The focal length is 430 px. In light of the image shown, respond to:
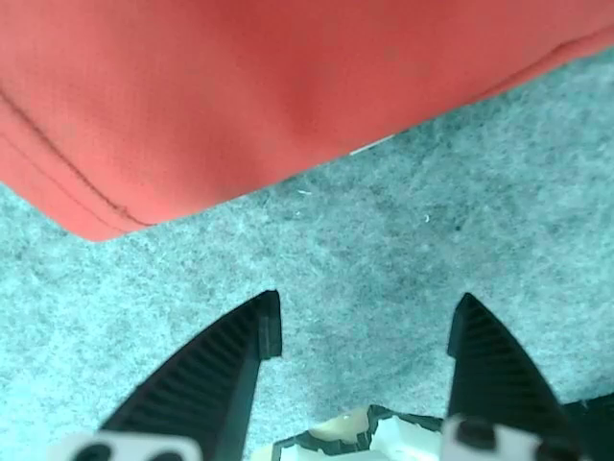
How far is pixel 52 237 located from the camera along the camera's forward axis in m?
0.145

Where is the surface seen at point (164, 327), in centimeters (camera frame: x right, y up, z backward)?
(-5.6, -3.8, -17.3)

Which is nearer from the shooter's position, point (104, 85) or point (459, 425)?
point (459, 425)

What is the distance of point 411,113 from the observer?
119 millimetres

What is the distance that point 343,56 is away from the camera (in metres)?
0.109

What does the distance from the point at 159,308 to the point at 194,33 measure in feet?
0.342

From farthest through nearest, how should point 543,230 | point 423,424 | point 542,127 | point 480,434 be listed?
point 423,424, point 543,230, point 542,127, point 480,434

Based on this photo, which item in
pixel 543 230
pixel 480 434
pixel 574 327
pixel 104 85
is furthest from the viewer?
pixel 574 327

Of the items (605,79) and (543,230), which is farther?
(543,230)

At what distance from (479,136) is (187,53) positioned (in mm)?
88

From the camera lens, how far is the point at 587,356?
0.207 m

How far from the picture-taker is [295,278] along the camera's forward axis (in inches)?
6.41

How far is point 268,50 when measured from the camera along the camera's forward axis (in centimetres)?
10.7

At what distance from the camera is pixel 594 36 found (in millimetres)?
112

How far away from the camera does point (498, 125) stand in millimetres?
132

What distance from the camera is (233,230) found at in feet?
0.485

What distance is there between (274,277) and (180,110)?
0.236 ft

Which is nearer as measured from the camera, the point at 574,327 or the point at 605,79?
the point at 605,79

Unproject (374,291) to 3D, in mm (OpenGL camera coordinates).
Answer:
(27, -23, -170)

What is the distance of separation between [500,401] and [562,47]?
9.0 cm

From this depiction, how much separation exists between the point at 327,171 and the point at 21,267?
0.365 feet

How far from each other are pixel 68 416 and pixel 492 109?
22.1 cm

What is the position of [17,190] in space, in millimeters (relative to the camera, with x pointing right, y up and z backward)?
(-84, 12, -127)
